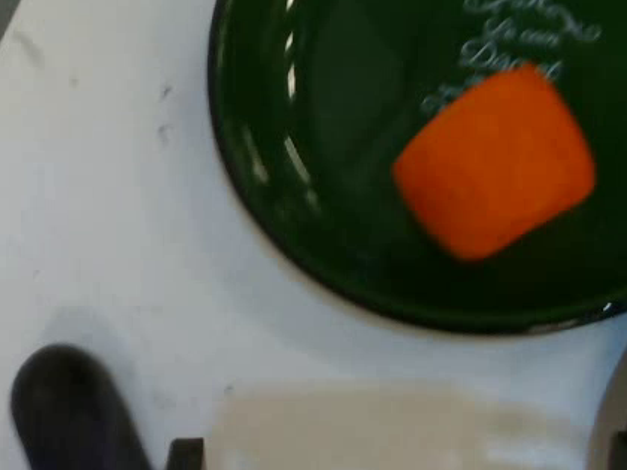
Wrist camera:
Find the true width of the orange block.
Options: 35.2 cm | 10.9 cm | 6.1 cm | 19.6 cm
6.1 cm
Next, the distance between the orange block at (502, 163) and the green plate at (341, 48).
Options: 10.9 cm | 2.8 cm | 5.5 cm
10.9 cm
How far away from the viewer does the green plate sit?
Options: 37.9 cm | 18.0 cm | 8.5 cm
37.9 cm
